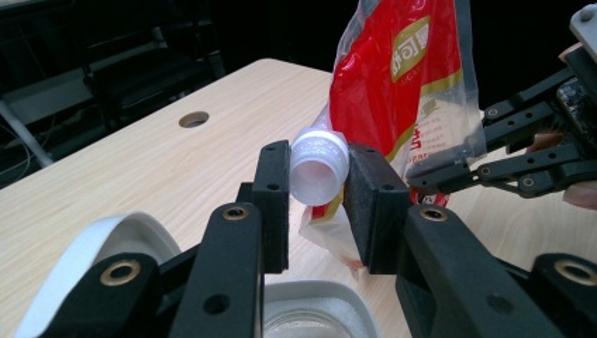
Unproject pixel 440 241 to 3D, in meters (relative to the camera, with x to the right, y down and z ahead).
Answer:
(0.030, 0.015, 0.065)

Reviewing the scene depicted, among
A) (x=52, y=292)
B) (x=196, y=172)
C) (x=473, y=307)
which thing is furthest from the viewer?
(x=196, y=172)

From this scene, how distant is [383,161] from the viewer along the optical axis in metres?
0.10

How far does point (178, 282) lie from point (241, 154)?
352mm

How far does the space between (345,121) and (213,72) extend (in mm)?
1273

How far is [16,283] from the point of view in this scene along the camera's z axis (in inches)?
11.49

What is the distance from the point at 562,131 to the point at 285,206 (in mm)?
191

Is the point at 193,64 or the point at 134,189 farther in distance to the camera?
the point at 193,64

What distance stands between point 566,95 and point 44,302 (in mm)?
242

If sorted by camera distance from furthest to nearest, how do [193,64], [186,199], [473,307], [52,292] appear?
[193,64], [186,199], [52,292], [473,307]

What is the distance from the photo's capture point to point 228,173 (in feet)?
1.26

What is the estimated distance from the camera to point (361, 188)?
91mm

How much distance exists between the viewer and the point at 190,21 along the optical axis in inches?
46.54

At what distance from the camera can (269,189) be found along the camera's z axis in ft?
0.27

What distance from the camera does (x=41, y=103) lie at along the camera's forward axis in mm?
1335

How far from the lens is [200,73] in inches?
48.18

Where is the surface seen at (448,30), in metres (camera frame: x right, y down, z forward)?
(0.074, -0.069, 0.150)

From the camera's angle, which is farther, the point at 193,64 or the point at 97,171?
the point at 193,64

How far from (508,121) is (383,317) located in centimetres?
16.7

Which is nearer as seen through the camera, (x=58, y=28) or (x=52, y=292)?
(x=52, y=292)

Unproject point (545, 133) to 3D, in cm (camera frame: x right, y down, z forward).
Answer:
(15.3, -2.3, 18.8)

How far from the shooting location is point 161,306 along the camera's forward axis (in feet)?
0.21

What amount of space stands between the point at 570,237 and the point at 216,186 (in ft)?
1.19
